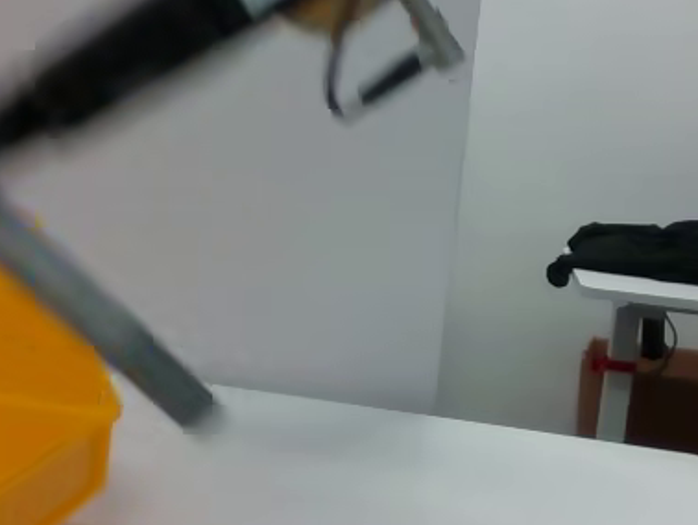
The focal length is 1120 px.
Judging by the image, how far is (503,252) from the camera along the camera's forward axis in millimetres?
2763

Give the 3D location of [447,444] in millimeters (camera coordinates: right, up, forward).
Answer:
(62, -115, 714)

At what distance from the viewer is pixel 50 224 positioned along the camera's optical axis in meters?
0.826

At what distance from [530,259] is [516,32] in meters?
0.547

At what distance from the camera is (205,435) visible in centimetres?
68.4

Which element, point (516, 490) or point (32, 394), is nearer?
point (32, 394)

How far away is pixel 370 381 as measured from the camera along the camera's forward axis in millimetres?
807

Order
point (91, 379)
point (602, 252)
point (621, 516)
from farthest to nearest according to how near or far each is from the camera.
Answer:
point (602, 252)
point (621, 516)
point (91, 379)

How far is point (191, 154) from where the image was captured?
2.643 ft

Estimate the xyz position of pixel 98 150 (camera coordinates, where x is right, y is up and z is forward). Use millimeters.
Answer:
(-182, 81, 815)

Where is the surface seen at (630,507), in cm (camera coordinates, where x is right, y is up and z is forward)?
(15.6, -13.6, 63.4)

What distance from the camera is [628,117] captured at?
2686 millimetres

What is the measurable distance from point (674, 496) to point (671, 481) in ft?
0.088

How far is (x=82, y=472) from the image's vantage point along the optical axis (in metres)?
0.484

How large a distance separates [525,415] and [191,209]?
2105mm

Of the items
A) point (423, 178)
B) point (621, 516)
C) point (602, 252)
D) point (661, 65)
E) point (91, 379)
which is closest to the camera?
point (91, 379)

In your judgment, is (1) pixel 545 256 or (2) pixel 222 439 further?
(1) pixel 545 256

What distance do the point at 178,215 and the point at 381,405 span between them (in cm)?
20.1

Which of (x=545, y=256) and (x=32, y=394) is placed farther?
(x=545, y=256)

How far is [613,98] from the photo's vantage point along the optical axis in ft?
8.809

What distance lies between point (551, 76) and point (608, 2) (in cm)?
21.0

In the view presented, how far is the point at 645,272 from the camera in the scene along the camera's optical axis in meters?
2.109

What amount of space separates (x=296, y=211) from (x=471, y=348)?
6.713 ft
